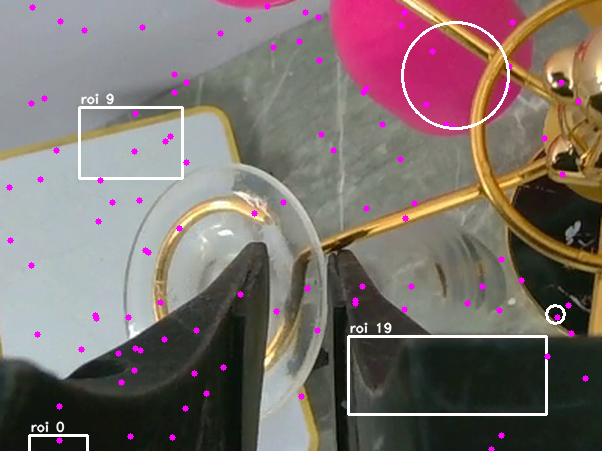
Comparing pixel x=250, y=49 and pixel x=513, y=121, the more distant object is pixel x=250, y=49.
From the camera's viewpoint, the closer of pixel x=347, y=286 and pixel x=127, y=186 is pixel x=347, y=286.
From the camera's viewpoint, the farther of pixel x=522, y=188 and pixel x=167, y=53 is pixel x=167, y=53.
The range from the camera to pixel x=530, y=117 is 41.3 cm.
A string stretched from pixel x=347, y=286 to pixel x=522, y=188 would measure 31.5 cm.
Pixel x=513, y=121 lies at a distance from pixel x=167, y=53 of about 29.7 cm.
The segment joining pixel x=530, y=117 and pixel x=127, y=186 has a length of 31.6 cm.
